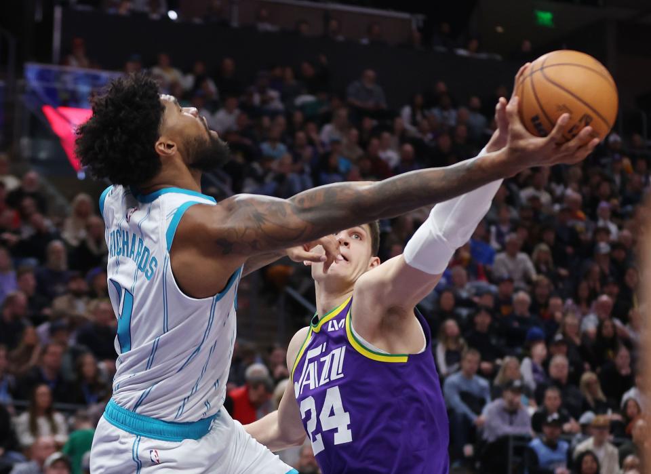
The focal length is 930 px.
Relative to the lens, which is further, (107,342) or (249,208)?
(107,342)

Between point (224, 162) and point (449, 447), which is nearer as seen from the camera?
point (224, 162)

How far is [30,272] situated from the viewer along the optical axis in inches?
369

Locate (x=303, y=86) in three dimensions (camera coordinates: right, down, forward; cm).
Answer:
(-36, -245, 1508)

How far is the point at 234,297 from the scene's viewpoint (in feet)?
10.9

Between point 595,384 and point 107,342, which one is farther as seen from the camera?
point 595,384

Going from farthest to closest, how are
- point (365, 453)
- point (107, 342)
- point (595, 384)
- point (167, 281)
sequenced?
1. point (595, 384)
2. point (107, 342)
3. point (365, 453)
4. point (167, 281)

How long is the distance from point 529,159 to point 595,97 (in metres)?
0.39

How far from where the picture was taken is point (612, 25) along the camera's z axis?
20.8m

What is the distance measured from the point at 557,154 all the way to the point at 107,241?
66.7 inches

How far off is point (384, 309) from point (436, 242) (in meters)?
0.47

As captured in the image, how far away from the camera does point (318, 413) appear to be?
3828 millimetres

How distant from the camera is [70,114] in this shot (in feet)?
36.7

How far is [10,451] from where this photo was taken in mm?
7445

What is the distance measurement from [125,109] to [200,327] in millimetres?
817

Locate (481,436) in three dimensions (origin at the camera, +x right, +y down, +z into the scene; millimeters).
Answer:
(1552, 1988, 9242)

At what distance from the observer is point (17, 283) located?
9.41 meters

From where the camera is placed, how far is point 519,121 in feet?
9.38

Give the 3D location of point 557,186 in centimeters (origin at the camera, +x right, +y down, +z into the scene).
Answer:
(378, -83, 1508)

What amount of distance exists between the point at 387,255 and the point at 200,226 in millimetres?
8412

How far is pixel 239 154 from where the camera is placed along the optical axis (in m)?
12.9

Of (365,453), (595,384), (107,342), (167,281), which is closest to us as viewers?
(167,281)

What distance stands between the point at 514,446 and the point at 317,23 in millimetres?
10592
